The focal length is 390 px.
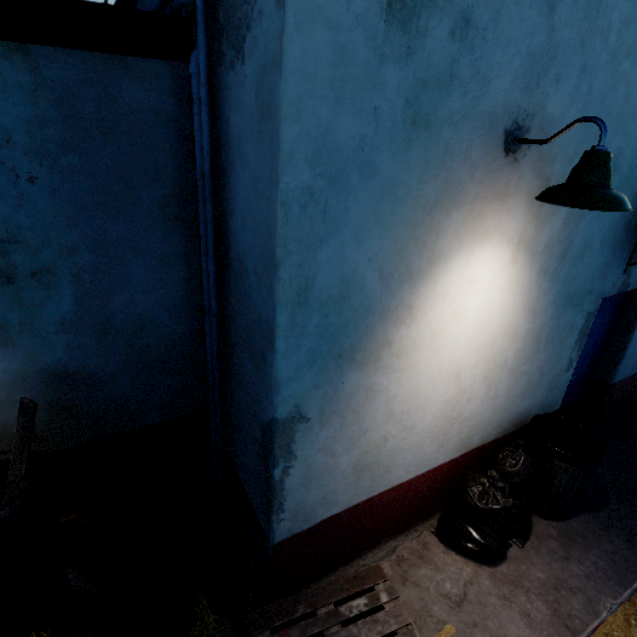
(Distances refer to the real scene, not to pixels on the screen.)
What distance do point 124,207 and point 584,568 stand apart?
5.16 m

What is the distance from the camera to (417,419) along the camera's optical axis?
3.24m

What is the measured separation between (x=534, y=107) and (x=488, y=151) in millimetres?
430

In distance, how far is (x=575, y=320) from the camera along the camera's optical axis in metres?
3.95

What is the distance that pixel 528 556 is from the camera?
3.89m

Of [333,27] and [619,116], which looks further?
[619,116]

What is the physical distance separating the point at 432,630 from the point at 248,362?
2650 millimetres

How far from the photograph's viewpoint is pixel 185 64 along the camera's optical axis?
8.86 feet

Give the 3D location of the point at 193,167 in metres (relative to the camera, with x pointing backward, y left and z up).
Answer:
(-3.03, 1.01, 1.22)

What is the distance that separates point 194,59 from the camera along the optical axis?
7.40ft

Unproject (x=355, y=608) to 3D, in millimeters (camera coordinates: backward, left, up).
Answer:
(-3226, -287, -2296)

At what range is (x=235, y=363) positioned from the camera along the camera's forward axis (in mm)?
2970

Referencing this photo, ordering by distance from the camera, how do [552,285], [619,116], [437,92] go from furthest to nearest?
[552,285] → [619,116] → [437,92]

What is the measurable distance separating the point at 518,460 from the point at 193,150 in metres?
4.07

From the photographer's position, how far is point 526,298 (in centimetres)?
331

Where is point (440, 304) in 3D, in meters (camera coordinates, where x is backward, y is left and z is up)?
(-2.77, -0.85, 0.10)

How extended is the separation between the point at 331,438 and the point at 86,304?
2.21 metres

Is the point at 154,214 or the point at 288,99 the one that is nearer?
the point at 288,99

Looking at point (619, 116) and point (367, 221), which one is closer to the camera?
point (367, 221)

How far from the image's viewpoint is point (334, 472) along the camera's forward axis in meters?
2.98

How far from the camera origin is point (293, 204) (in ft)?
6.12

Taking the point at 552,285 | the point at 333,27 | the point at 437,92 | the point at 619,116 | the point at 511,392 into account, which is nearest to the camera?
the point at 333,27

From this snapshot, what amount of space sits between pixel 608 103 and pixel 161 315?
385cm
